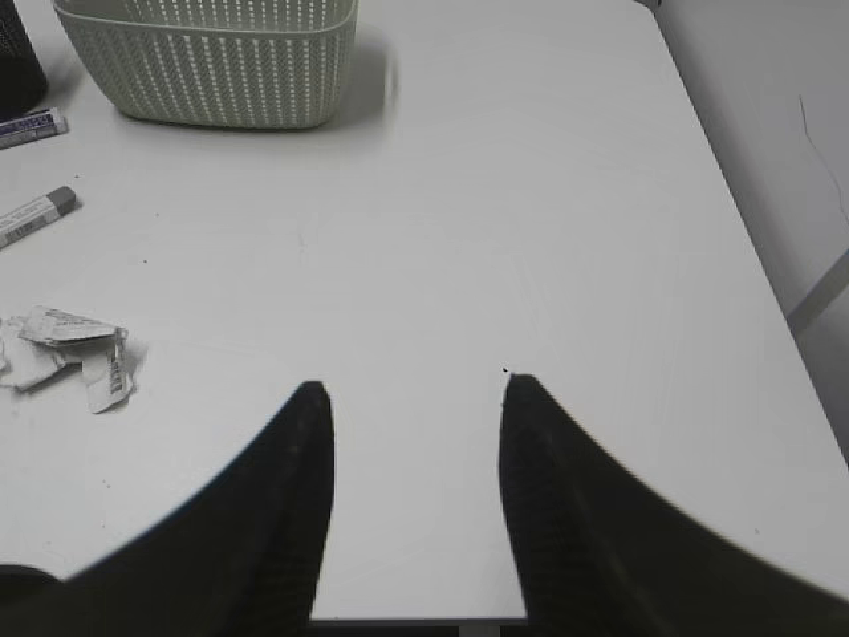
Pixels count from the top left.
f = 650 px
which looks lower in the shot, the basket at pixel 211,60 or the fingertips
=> The fingertips
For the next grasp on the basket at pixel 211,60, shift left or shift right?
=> Left
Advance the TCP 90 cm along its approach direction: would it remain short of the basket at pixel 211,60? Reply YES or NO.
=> NO
